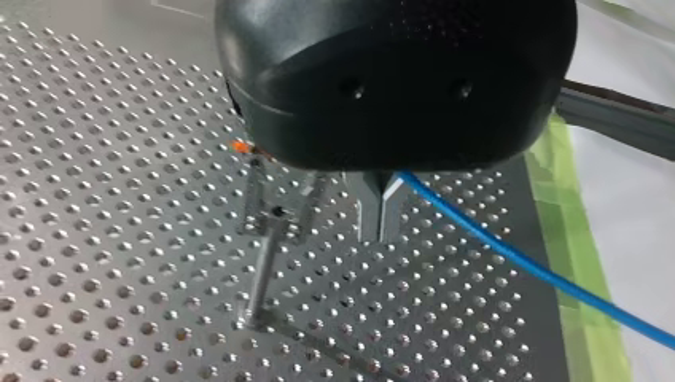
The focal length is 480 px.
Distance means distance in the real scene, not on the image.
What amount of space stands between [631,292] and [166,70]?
0.426 m

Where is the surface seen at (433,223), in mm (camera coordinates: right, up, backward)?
(73, -14, -388)

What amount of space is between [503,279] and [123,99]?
32.9 centimetres

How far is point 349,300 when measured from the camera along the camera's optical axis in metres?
0.335

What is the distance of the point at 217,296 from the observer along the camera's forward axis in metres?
0.313

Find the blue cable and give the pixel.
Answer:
(516,260)

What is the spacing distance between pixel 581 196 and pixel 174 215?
0.354 m

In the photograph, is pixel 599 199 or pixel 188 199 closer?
pixel 188 199

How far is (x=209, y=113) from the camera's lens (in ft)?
1.296

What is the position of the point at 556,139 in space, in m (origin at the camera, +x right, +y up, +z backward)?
(0.209, 0.066, -0.476)

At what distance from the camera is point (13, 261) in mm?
294

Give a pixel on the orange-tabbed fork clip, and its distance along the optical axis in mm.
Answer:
(273, 217), 212 mm

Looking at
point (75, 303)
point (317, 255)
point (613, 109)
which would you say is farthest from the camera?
point (613, 109)

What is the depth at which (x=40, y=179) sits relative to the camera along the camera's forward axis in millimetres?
328

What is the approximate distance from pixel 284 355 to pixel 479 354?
0.137 m

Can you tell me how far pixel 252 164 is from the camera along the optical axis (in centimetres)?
18.4

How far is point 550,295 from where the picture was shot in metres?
0.376

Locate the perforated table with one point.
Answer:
(97, 263)

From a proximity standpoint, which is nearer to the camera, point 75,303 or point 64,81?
point 75,303

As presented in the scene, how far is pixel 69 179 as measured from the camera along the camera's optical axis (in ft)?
1.094
